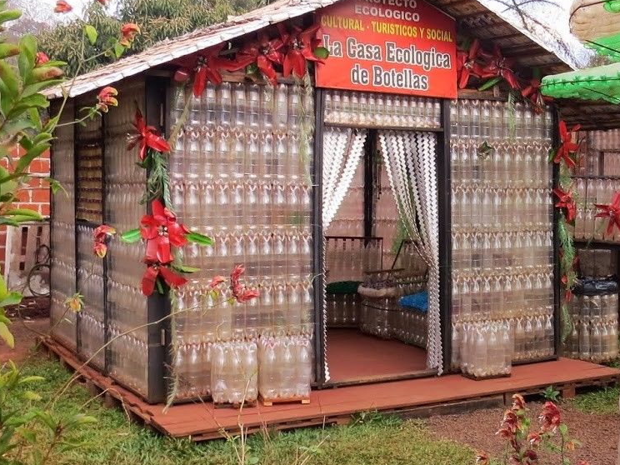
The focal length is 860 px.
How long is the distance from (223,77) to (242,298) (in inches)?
106

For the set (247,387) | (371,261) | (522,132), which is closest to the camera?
(247,387)

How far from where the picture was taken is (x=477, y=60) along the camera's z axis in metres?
7.42

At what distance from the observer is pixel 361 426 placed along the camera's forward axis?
21.5 feet

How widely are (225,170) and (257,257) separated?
70cm

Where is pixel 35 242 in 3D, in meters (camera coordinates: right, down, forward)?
(-3.67, 0.14, 12.48)

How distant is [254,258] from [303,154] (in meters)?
0.90

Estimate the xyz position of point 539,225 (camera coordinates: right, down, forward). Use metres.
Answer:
(2.09, -0.06, 7.67)

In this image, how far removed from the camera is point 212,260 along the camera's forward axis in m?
6.66

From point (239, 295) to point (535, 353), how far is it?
4.23m

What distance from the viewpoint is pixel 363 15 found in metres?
7.02

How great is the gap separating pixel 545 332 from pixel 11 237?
762cm

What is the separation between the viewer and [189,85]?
6522 mm

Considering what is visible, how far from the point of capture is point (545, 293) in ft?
25.5

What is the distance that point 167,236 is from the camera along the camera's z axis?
6204 millimetres

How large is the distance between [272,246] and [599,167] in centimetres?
782

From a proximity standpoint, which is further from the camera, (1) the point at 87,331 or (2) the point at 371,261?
(2) the point at 371,261

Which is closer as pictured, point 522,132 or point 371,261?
point 522,132

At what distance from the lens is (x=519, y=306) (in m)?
7.65

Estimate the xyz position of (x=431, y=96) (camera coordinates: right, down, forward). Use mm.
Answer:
(1031, -1162, 7251)

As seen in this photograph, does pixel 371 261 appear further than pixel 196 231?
Yes

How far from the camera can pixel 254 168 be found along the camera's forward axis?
676cm

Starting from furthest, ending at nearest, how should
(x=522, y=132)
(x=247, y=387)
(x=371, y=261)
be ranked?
(x=371, y=261)
(x=522, y=132)
(x=247, y=387)
